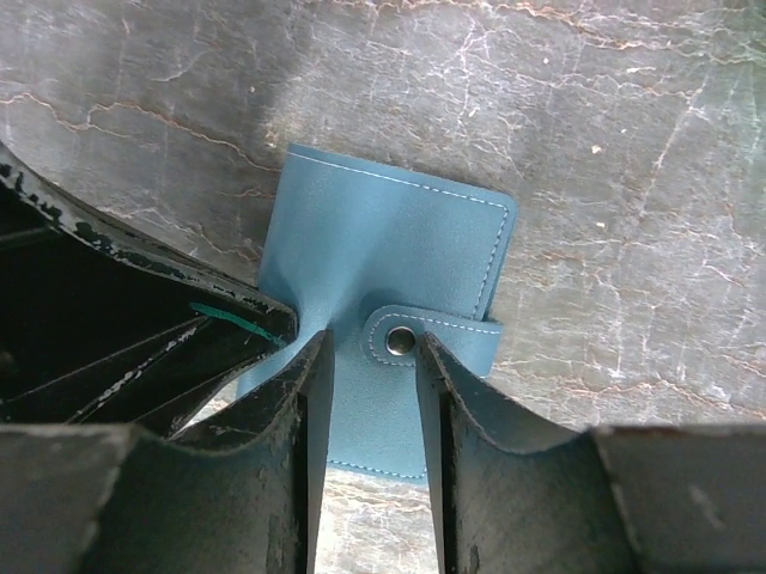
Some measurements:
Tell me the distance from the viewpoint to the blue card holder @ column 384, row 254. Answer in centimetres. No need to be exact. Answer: 14 cm.
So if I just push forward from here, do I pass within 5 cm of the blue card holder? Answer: Yes.
